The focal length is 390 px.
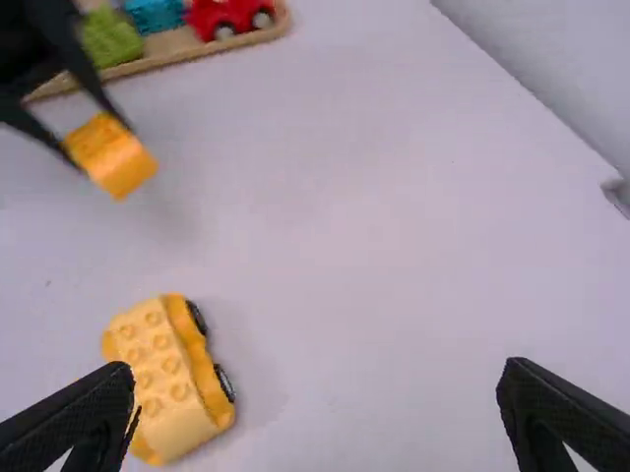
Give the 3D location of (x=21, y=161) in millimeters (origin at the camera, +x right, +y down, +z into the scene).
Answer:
(-274, -73, 355)

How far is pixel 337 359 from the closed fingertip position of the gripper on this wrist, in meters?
0.167

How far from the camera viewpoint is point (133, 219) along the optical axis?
1.043 ft

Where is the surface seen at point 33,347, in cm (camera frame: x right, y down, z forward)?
(-19.6, 7.4, 26.4)

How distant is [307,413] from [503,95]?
355mm

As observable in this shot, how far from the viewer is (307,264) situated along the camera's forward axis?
29.3 cm

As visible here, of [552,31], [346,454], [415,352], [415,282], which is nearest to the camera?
[346,454]

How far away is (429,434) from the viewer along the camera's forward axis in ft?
0.759

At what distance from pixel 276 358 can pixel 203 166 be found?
186 mm

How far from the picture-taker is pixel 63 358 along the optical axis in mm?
260

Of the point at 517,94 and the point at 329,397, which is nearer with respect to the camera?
the point at 329,397

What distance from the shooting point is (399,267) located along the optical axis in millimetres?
290

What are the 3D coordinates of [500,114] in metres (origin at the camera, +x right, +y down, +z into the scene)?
(0.180, -0.123, 0.375)

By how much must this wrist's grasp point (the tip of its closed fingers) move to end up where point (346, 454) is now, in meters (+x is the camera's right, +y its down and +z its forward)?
(0.017, 0.092, 0.132)

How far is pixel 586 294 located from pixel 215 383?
10.34 inches

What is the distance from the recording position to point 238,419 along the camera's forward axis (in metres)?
0.238

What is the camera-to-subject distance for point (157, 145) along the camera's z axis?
361mm

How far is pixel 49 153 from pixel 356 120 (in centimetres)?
29.2

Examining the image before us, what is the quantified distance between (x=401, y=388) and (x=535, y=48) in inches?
14.76

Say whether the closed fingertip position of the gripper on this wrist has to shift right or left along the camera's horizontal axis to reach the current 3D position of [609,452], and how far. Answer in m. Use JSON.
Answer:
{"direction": "right", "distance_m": 0.045}

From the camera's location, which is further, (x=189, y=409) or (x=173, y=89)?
(x=173, y=89)

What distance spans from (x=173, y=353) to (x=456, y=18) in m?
0.506

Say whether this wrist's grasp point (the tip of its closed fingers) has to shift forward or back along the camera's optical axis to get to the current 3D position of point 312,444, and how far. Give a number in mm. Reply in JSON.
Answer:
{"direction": "forward", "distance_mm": 135}

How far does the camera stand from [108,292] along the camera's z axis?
28.5 cm

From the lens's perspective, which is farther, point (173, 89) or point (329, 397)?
point (173, 89)

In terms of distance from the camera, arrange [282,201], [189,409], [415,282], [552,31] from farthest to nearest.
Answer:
[552,31] > [282,201] > [415,282] > [189,409]

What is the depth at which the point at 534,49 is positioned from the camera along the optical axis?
39.8 cm
